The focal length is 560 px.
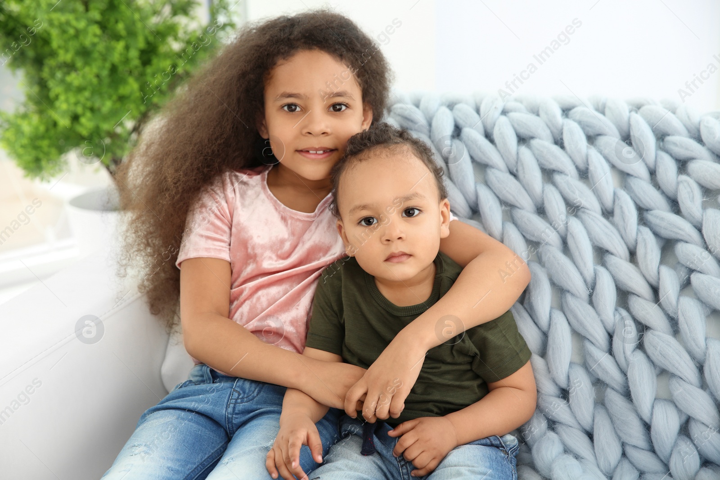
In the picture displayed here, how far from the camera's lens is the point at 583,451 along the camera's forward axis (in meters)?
0.79

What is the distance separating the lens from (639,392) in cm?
76

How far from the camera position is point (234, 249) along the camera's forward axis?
97cm

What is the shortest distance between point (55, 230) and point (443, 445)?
1992mm

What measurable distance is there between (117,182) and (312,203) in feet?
1.54

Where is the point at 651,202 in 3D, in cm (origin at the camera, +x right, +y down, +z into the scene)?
(42, -5, 80)

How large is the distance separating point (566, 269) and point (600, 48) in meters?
0.60

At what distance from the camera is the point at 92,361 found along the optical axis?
2.89 ft

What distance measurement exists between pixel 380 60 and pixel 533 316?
0.55 metres

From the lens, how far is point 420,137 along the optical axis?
3.21ft

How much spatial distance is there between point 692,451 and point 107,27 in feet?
5.07

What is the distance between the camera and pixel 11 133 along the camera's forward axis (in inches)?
59.4

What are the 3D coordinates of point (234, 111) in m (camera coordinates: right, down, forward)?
(-0.23, -0.24, 1.02)

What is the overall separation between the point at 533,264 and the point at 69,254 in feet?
6.23

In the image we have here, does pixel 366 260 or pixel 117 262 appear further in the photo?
pixel 117 262

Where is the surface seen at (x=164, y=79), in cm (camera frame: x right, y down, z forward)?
(-53, -43, 152)

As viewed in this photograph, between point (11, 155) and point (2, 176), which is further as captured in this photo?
point (2, 176)

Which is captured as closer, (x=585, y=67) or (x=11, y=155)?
(x=585, y=67)

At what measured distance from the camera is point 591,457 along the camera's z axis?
78cm

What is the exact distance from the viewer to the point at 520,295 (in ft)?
2.86

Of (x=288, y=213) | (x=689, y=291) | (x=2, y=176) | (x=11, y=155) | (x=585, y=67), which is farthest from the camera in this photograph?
(x=2, y=176)

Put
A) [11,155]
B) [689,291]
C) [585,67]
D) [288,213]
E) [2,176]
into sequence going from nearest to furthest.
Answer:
1. [689,291]
2. [288,213]
3. [585,67]
4. [11,155]
5. [2,176]

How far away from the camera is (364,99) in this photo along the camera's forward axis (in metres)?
1.05
